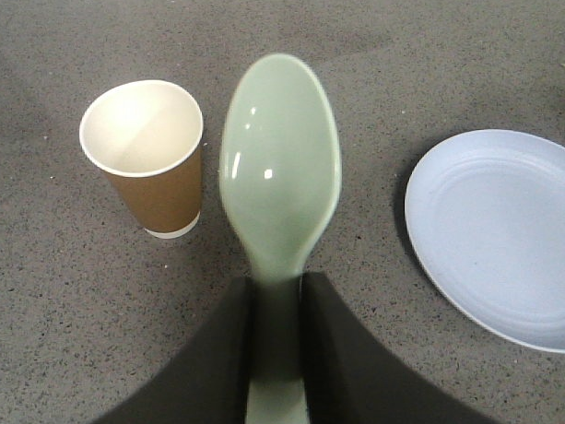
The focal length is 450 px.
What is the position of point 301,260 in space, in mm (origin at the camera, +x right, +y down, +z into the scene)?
(5, 13, 118)

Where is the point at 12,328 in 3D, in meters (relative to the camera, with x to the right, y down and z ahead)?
(-0.224, 0.096, 0.377)

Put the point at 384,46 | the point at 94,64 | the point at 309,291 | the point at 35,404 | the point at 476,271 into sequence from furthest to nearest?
the point at 384,46 > the point at 94,64 > the point at 476,271 > the point at 35,404 > the point at 309,291

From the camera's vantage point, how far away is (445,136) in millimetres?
499

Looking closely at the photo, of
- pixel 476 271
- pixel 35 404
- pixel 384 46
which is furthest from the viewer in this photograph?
pixel 384 46

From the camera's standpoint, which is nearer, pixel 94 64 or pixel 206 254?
pixel 206 254

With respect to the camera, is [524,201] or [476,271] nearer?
[476,271]

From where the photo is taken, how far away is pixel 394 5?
1.984 ft

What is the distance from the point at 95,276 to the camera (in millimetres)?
401

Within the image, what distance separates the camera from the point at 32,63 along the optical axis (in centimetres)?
52.2

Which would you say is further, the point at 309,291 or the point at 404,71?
the point at 404,71

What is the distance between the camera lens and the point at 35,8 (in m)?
0.567

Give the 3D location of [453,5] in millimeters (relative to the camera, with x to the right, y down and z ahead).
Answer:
(232, -283, 612)

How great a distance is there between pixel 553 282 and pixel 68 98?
0.526 m

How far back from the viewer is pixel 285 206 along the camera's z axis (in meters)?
0.124

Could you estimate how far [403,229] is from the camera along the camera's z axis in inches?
17.32

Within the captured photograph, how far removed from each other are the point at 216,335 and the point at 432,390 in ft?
0.128

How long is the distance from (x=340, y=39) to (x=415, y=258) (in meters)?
0.303

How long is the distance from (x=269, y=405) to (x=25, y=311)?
1.131ft

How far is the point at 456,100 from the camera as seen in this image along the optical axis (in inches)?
20.72

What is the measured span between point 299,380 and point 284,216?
4.2 centimetres

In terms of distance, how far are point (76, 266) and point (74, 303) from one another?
3.4 centimetres

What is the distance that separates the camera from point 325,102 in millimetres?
121
